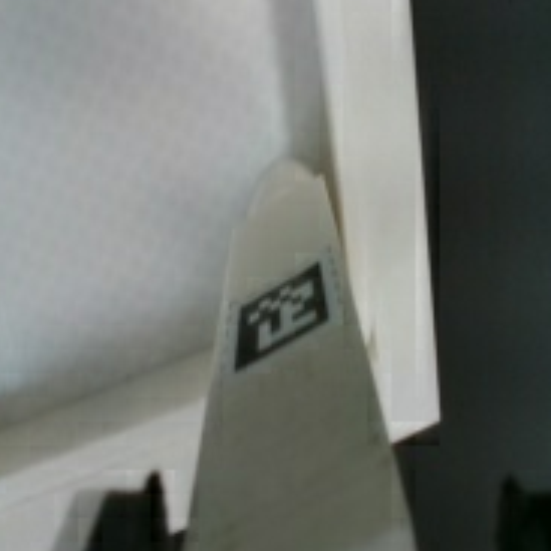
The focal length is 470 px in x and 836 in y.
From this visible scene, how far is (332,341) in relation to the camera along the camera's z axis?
91mm

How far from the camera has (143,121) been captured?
0.180 meters

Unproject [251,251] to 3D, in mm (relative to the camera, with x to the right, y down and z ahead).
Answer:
(-7, -4, 137)

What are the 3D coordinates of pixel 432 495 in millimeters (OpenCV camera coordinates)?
(71, 56, 214)

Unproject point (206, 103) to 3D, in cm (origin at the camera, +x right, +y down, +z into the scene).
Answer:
(-2.6, -3.6, 17.9)

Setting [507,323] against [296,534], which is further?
[507,323]

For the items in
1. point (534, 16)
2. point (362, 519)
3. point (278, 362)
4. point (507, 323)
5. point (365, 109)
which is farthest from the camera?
point (507, 323)

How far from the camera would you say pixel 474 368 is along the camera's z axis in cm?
20.3

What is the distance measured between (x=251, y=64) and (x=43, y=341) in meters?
0.102

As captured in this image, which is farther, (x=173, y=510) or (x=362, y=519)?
(x=173, y=510)

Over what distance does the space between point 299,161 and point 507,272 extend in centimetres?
9.2

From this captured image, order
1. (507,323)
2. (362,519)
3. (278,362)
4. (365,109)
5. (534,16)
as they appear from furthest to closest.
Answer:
(507,323) → (534,16) → (365,109) → (278,362) → (362,519)

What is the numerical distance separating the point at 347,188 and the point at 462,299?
0.071 m

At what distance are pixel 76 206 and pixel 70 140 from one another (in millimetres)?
14

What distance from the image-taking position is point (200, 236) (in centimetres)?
18.8

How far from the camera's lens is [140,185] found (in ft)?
0.603

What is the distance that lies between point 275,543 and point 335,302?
0.138 feet

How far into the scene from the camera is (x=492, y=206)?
7.48 inches

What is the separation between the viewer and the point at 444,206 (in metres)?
0.189

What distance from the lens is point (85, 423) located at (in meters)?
0.183

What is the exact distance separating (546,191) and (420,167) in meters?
0.071

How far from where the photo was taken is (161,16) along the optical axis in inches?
6.80

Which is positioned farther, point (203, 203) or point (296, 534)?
point (203, 203)
